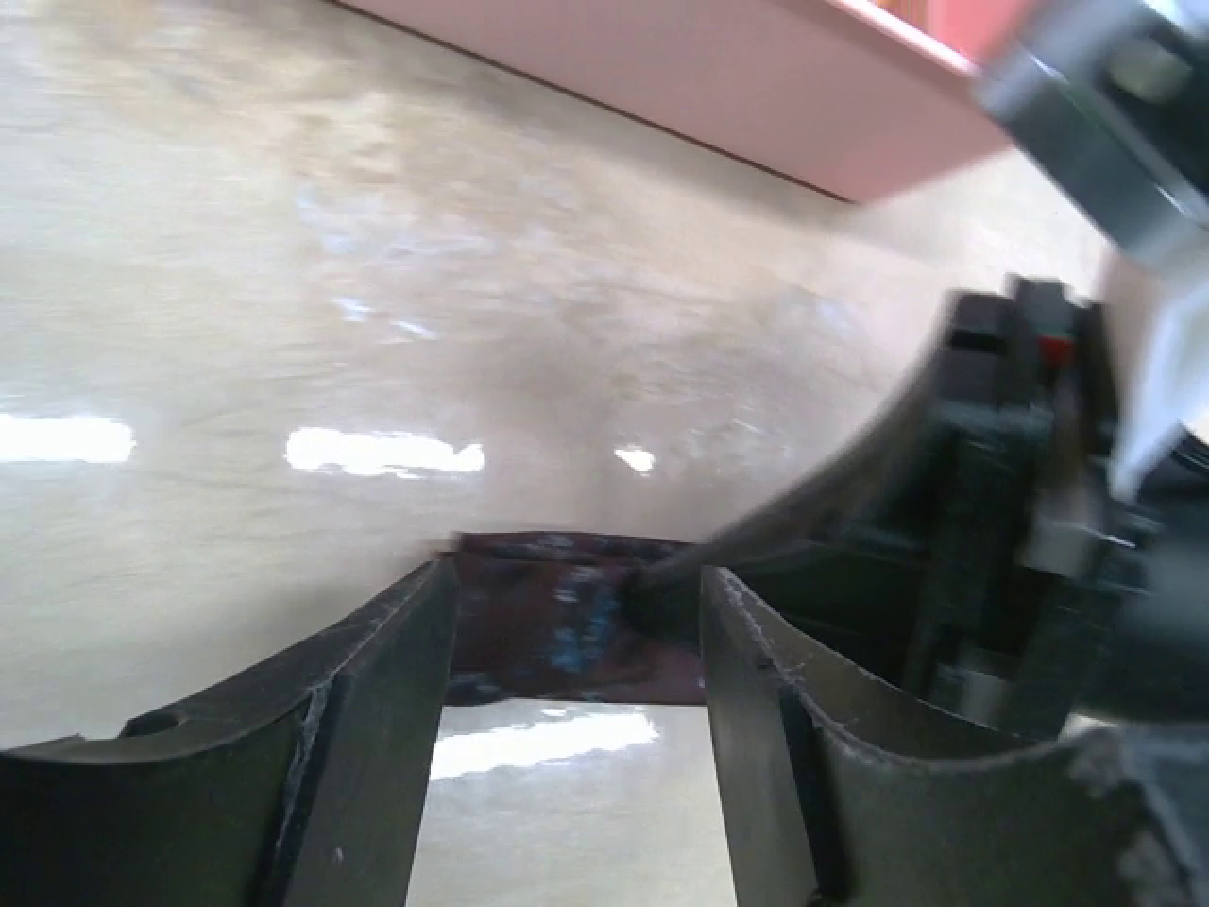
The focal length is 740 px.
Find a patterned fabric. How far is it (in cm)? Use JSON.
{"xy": [543, 628], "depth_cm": 18.4}
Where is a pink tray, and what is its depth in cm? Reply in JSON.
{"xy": [824, 93], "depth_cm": 21.3}
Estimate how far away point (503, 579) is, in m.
0.182
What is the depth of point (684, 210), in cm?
25.0
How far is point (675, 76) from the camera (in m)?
0.213
